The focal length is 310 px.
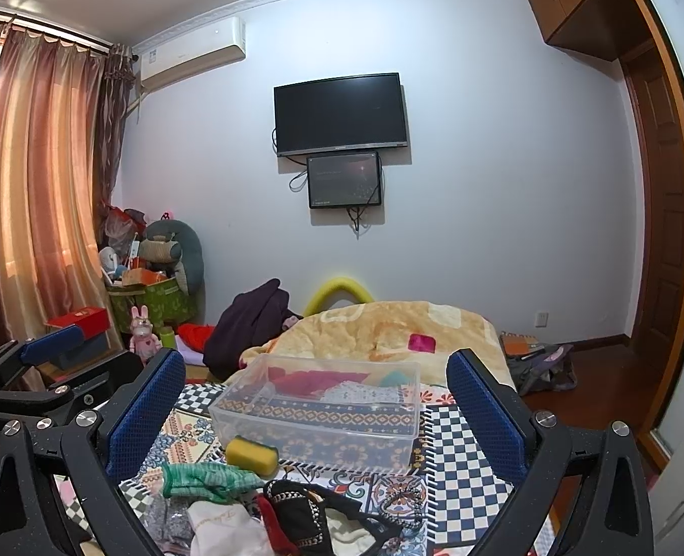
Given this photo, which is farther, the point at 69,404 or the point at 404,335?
the point at 404,335

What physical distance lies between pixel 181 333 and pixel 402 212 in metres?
1.276

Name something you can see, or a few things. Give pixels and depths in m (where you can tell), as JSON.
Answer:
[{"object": "green cloth", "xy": [205, 479], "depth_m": 0.246}, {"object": "yellow sponge", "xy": [251, 455], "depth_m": 0.322}, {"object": "clear plastic box", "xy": [319, 413]}, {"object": "white cloth", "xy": [223, 545]}]

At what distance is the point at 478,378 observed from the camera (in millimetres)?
95

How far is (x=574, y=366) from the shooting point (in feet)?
4.436

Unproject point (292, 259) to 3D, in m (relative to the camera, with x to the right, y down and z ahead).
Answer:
(-0.288, -0.108, 1.815)

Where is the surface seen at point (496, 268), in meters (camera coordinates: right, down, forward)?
(0.890, -0.046, 1.646)

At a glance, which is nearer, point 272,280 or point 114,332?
point 272,280

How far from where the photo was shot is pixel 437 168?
5.189ft

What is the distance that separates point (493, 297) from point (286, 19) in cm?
216.1

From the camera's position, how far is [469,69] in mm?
1412

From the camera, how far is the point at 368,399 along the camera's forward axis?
464 millimetres

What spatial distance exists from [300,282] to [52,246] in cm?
156.1

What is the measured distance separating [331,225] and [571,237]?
58.62 inches

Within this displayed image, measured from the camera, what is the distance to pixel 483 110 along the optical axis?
145.9 cm

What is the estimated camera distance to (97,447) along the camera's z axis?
2.15 inches

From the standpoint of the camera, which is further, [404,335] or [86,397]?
[404,335]

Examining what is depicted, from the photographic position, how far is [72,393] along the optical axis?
9.1cm
